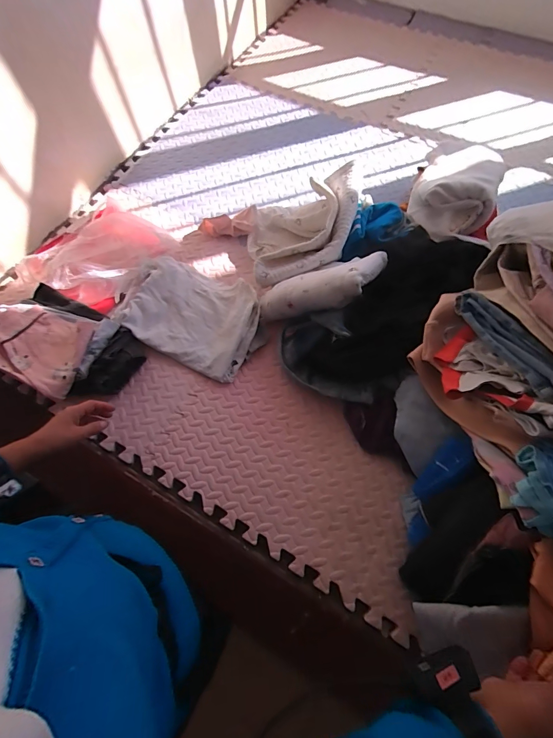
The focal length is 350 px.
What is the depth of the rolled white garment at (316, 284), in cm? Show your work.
Edges: (259, 301), (385, 267)
Real size ≈ 27.0 cm
Size in the image = √((385 − 259)² + (301 − 267)²) = 131 px
Depth = focal length × real size / size in the image = 350 × 27.0 / 131 = 72.1 cm
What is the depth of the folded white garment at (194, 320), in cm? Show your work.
Edges: (134, 282), (255, 347)
Real size ≈ 31.3 cm
Size in the image = √((255 − 134)² + (347 − 282)²) = 137 px
Depth = focal length × real size / size in the image = 350 × 31.3 / 137 = 80.0 cm
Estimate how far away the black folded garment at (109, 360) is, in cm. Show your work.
Edges: (127, 328), (71, 397)
Real size ≈ 18.6 cm
Size in the image = √((127 − 71)² + (397 − 328)²) = 89 px
Depth = focal length × real size / size in the image = 350 × 18.6 / 89 = 73.1 cm
